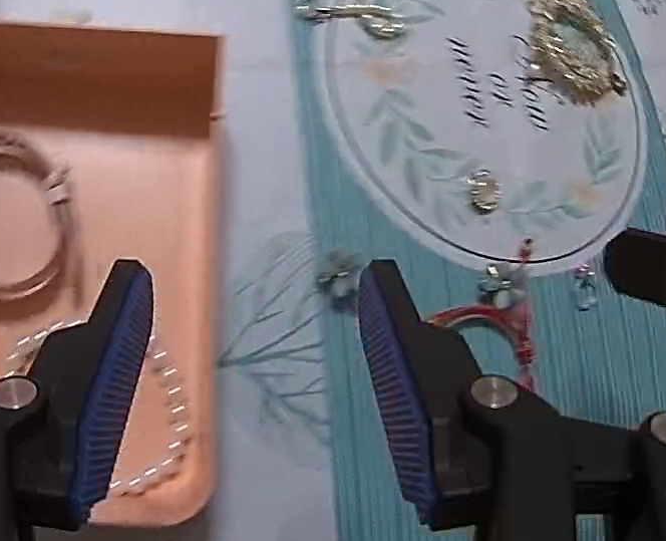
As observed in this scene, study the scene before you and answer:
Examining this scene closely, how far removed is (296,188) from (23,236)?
118 millimetres

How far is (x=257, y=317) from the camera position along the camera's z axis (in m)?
0.252

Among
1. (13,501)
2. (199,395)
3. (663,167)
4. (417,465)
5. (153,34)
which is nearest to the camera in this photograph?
(13,501)

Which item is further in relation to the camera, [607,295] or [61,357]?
[607,295]

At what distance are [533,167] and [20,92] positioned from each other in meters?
0.249

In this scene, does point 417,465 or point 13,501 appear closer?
point 13,501

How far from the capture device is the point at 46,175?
0.759 ft

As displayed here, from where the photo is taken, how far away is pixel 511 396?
88 mm

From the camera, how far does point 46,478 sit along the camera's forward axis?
2.86 inches

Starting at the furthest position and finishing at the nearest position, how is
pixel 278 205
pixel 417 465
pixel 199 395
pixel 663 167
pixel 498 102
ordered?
pixel 663 167, pixel 498 102, pixel 278 205, pixel 199 395, pixel 417 465

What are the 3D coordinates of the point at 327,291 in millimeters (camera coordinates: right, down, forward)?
(-2, 9, 263)

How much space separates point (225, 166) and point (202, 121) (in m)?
0.022

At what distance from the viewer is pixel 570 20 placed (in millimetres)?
339

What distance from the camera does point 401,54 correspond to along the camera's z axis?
29.8 centimetres

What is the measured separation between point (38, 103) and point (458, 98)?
0.666 ft

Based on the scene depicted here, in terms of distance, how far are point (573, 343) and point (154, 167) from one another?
8.46 inches

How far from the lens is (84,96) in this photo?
237mm

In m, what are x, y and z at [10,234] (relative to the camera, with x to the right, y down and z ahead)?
(-0.129, -0.009, 0.227)

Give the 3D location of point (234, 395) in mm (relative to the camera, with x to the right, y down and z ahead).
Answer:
(-38, 51, 244)

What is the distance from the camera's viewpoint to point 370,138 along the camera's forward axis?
28.3cm

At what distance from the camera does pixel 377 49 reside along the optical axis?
29.5cm

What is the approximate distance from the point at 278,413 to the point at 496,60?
8.40 inches

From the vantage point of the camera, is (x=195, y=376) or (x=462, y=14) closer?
(x=195, y=376)
